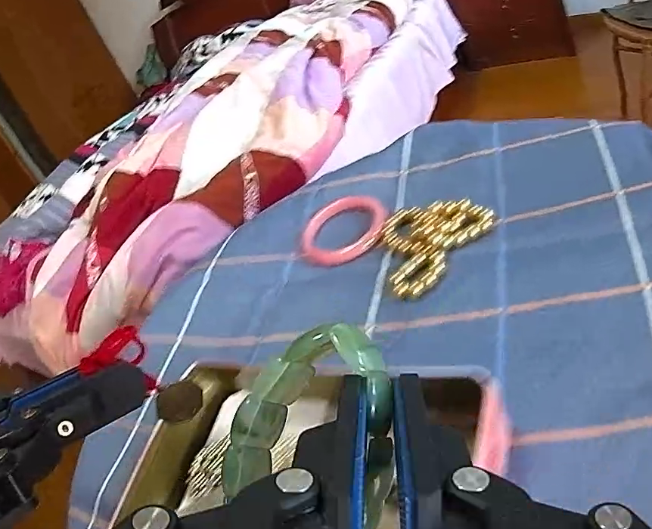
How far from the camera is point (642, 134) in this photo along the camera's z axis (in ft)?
1.005

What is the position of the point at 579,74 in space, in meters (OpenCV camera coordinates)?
(1.033, -0.801, 1.605)

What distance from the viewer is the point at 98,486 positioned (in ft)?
1.008

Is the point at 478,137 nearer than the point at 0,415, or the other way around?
the point at 0,415

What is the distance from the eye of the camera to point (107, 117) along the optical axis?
3232 millimetres

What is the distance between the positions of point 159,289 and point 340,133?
1.719 feet

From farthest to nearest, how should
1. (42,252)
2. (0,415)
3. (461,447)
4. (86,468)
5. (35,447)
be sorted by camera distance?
(42,252) → (86,468) → (0,415) → (35,447) → (461,447)

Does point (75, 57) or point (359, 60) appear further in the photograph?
point (75, 57)

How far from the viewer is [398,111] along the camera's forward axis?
1.296 metres

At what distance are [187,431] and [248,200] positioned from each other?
530 mm

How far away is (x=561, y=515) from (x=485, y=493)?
0.016 metres

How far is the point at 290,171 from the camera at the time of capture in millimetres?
832

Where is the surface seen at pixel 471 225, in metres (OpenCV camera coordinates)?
(0.108, -0.029, 0.335)

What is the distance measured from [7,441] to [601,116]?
1.706m

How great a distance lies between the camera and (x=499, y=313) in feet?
0.897

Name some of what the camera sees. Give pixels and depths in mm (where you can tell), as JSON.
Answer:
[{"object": "green jade bracelet", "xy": [280, 391]}, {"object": "tin", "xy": [469, 391], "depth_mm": 200}, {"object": "small brown pendant", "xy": [178, 400], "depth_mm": 174}]

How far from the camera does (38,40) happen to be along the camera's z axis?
266.8 centimetres

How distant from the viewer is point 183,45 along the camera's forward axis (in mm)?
2710
